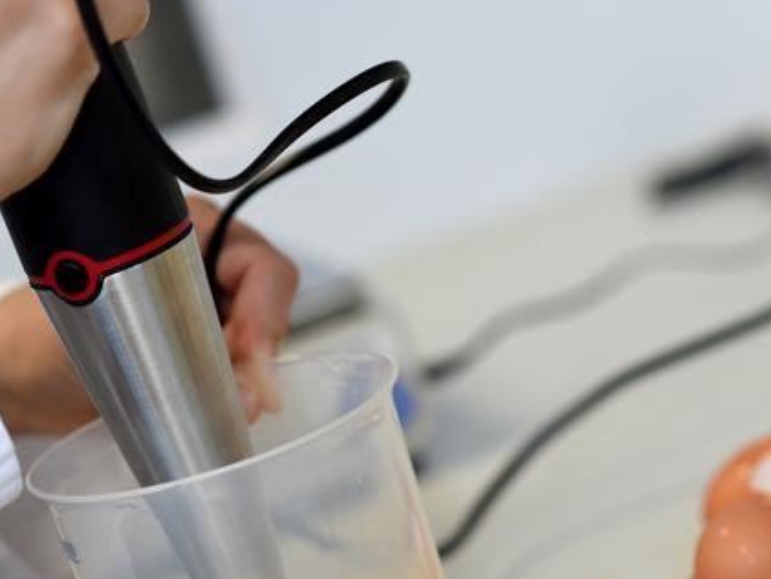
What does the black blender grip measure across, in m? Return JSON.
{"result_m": 0.046}

